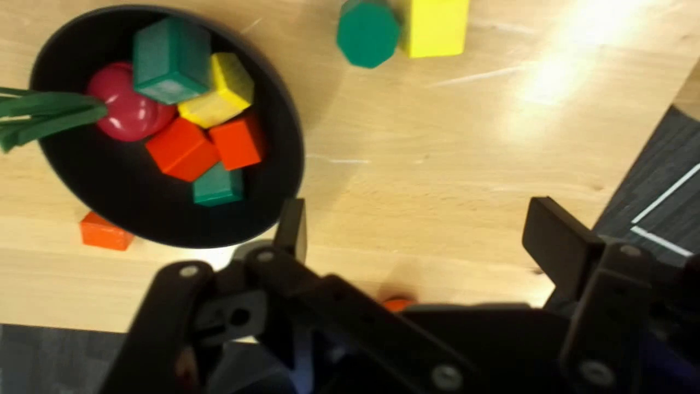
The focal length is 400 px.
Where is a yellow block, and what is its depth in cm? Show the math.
Position in the image: (219, 93)
Edges: (200, 126), (241, 64)
Apparent size = √((241 − 200)² + (126 − 64)²) = 74 px
Real size ≈ 5.2 cm
Depth = focal length × real size / apparent size = 400 × 5.2 / 74 = 28.1 cm
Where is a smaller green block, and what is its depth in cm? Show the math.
Position in the image: (217, 186)
Edges: (192, 189), (240, 178)
Apparent size = √((240 − 192)² + (189 − 178)²) = 49 px
Real size ≈ 3.7 cm
Depth = focal length × real size / apparent size = 400 × 3.7 / 49 = 30.2 cm
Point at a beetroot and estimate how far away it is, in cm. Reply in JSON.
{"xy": [122, 107], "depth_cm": 25.3}
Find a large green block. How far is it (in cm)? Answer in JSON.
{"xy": [173, 63], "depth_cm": 23.6}
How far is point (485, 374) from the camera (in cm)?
7.6
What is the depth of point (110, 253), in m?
0.40
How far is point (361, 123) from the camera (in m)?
0.32
